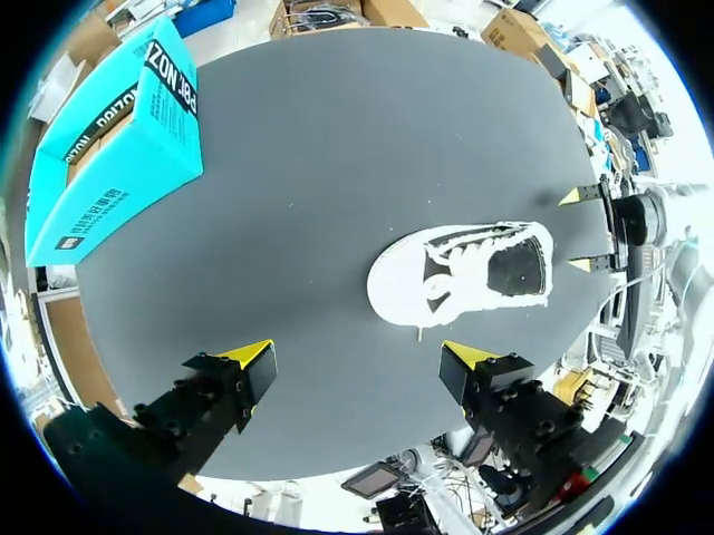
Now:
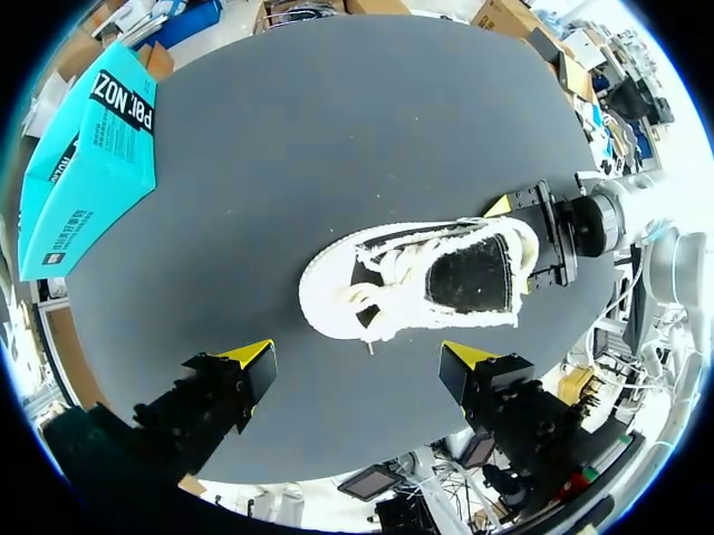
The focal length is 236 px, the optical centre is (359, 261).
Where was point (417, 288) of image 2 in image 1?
[481, 277]
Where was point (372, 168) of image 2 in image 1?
[423, 177]
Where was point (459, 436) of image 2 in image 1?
[460, 434]
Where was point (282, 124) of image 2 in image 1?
[342, 127]
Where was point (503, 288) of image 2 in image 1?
[539, 276]
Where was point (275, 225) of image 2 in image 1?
[339, 221]
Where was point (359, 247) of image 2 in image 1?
[427, 246]
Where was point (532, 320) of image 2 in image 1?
[542, 313]
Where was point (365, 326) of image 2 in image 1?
[433, 311]
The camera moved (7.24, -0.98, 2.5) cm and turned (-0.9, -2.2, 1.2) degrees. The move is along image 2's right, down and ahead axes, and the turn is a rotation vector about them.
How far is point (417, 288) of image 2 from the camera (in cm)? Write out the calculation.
In image 1: (481, 277)
Lens distortion: too large to triangulate
Estimated depth ≈ 15.7 cm
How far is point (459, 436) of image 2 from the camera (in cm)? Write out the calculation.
In image 1: (460, 434)
Lens distortion: too large to triangulate
Estimated depth ≈ 77.5 cm
